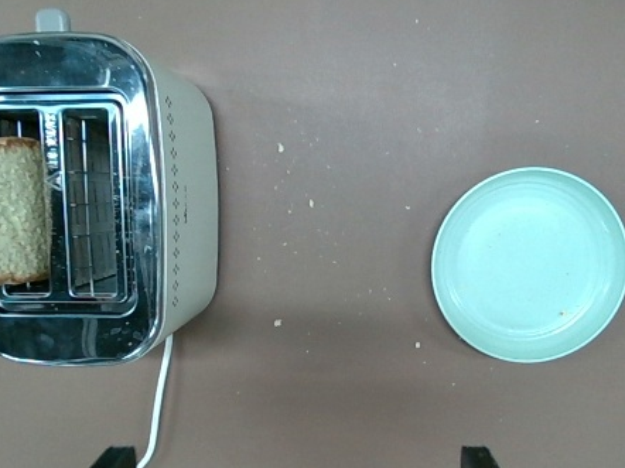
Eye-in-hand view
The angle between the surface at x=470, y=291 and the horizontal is 4°.
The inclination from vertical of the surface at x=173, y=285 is 1°.
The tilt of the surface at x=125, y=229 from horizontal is 6°.
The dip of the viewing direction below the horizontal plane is 83°.
